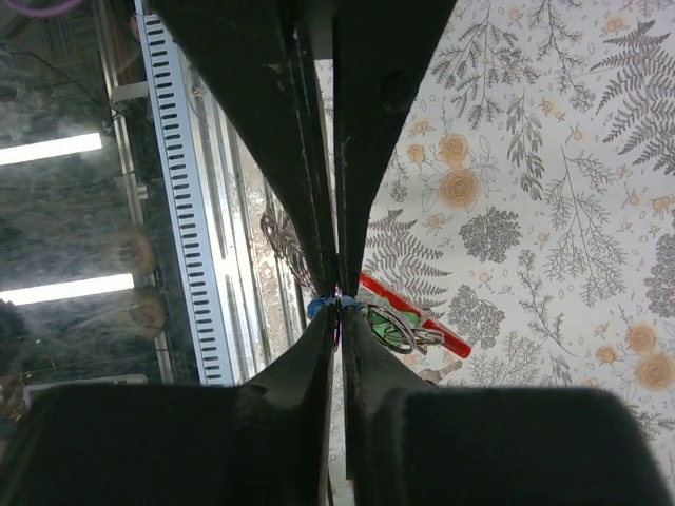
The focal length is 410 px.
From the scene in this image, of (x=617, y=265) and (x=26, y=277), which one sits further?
(x=26, y=277)

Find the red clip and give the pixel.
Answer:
(420, 316)

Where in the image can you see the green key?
[392, 329]

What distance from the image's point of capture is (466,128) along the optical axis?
1.378 ft

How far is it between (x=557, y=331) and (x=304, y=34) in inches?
17.84

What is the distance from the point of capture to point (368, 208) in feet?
0.358

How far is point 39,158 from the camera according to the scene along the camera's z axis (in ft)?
1.520

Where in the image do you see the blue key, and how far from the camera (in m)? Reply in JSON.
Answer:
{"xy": [317, 307], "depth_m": 0.138}

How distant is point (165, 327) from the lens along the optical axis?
477mm

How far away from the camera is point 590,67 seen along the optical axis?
40.3cm

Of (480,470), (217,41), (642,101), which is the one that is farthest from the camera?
(642,101)

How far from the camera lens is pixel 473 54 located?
0.410 meters

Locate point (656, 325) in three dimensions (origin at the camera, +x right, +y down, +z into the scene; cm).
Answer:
(33.2, 7.1, 42.9)

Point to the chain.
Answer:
(278, 236)

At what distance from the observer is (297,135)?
89 millimetres

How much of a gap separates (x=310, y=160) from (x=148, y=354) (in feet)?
1.532

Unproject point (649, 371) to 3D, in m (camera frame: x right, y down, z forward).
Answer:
(0.329, 0.122, 0.436)

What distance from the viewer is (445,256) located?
1.439 ft

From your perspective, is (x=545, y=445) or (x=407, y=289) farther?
(x=407, y=289)

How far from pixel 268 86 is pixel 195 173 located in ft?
1.324

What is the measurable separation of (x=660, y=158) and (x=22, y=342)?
0.741 m
